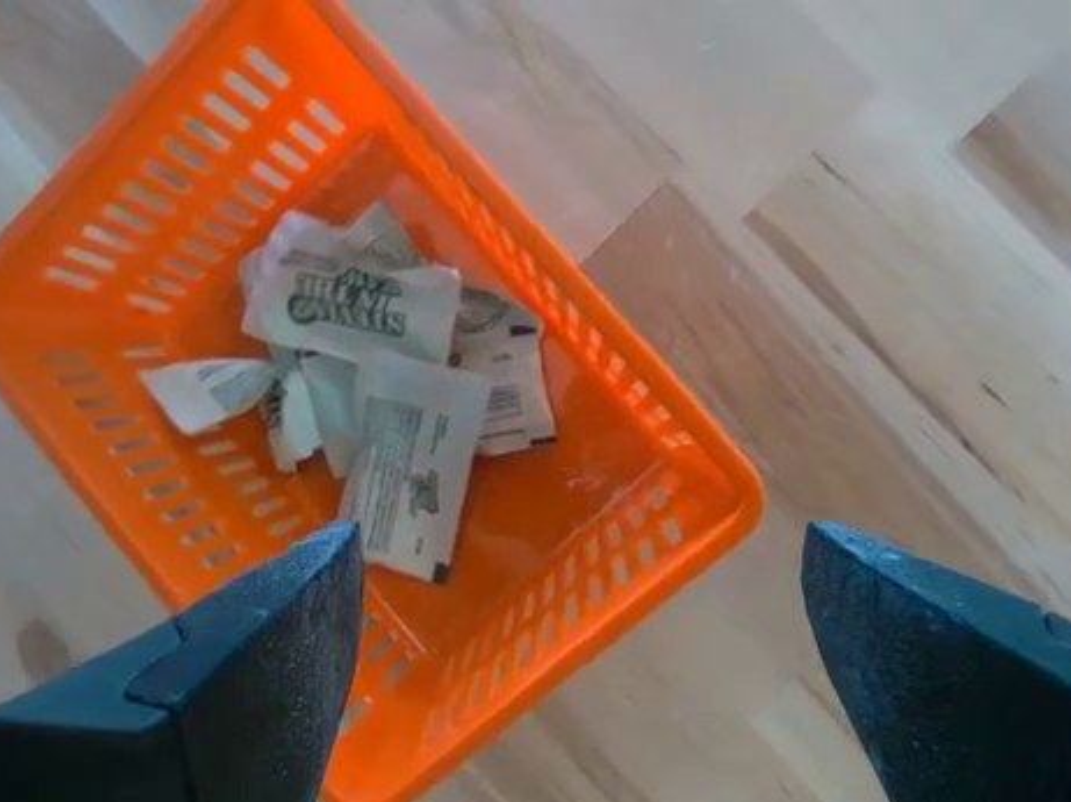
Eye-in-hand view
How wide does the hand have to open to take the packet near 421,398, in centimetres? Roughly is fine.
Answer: 3 centimetres.
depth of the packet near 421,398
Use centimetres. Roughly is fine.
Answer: 19 centimetres.
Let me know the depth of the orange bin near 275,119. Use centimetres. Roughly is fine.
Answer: 19 centimetres.
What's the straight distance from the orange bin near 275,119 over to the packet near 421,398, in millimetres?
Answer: 78 millimetres.
